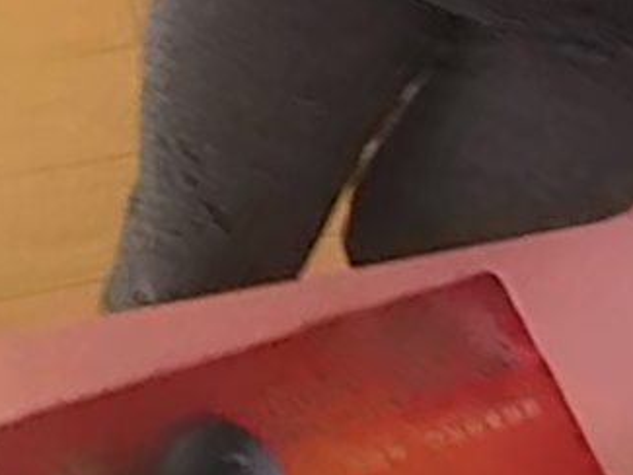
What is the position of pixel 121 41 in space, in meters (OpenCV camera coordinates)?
(-0.223, -0.224, 1.422)

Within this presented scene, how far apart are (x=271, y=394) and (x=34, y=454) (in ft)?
0.324

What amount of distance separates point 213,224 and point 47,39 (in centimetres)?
73.9

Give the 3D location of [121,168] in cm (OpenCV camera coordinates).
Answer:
(-21.0, -7.5, 134.5)

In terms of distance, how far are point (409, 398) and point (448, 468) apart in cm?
3.2

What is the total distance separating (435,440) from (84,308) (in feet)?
2.588

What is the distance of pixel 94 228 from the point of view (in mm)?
1308

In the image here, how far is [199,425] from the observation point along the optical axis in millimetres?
498

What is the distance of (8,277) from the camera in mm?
1269

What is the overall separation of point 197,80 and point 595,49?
208mm

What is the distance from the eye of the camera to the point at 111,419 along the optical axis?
50.3cm

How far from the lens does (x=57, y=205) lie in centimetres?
131.9

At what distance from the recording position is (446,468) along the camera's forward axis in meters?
0.515

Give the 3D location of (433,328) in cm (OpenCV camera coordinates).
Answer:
(5.0, 3.9, 54.4)

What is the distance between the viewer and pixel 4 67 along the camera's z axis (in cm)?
138.3

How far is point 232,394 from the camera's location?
0.519 metres

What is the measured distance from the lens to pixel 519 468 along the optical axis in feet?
1.693

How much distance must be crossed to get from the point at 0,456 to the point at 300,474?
120mm
